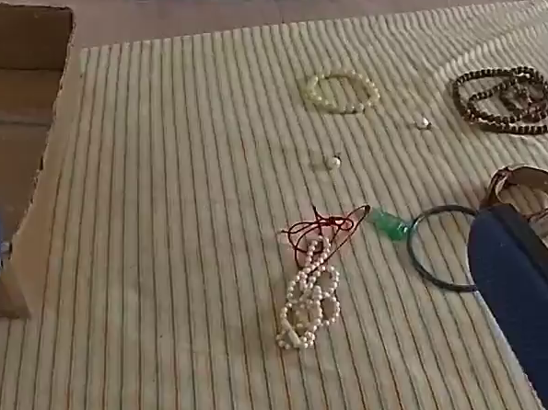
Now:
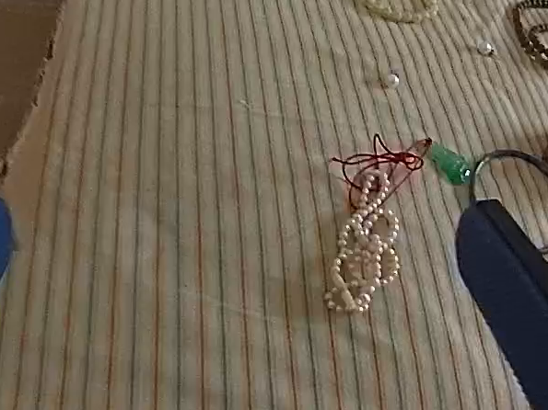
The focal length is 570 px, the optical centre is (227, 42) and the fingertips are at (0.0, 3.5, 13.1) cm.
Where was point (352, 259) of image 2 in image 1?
[297, 307]
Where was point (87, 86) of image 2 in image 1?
[80, 193]
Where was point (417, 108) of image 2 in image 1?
[358, 182]
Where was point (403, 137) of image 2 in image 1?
[345, 207]
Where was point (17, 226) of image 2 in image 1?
[28, 299]
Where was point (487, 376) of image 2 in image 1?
[428, 390]
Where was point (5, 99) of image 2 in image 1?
[14, 207]
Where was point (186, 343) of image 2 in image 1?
[163, 379]
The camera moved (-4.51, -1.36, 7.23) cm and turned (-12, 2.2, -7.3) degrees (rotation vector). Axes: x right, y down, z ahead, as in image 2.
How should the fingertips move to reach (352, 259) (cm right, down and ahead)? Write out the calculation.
Match in image 1: (297, 307)
Lens distortion: large, but it mostly cancels out here
Corrected for the turn = (297, 307) rotated by (12, -2.2, 7.3) degrees = (246, 177)
Parallax in x = 246 - 352 = -106 px
Pixels from centre = 246 - 227 = 19 px
Depth = (focal length * move right - pixels from centre * move ahead) / parallax = (570 * (-4.51) - 19 * 7.23) / (-106) = (-2570.7 - 137.37) / (-106) = -2708.07 / (-106) = 25.5 cm
Right of the camera ~ 6.0 cm
Down from the camera ~ 10.5 cm
Offset = (right, down, depth) - fingertips = (6.0, 10.5, 25.5) - (0.0, 3.5, 13.1) = (6.0, 7.0, 12.4) cm
Would the fingertips close on that exact spot? no
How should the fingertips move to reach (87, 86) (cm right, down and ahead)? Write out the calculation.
Match in image 1: (80, 193)
Lens distortion: too large to triangulate
Depth by eye ~ 30.5 cm
Right of the camera ~ -7.7 cm
Down from the camera ~ 2.4 cm
Offset = (right, down, depth) - fingertips = (-7.7, 2.4, 30.5) - (0.0, 3.5, 13.1) = (-7.7, -1.1, 17.4) cm
Would the fingertips close on that exact spot? no
